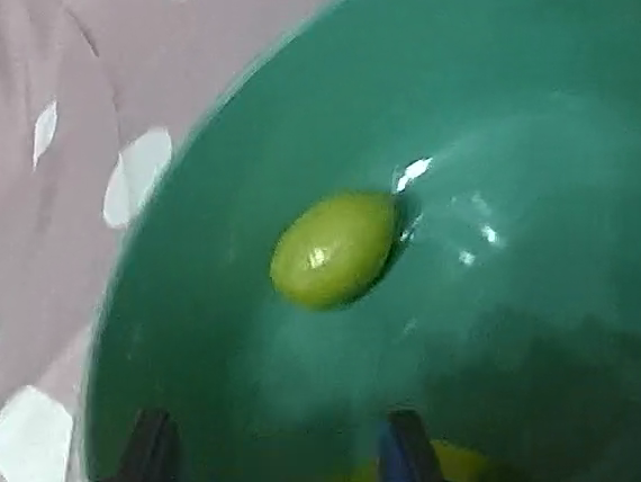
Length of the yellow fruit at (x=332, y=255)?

5.2 centimetres

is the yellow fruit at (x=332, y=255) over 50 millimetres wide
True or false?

false

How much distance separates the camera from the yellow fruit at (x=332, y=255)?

23.9 centimetres

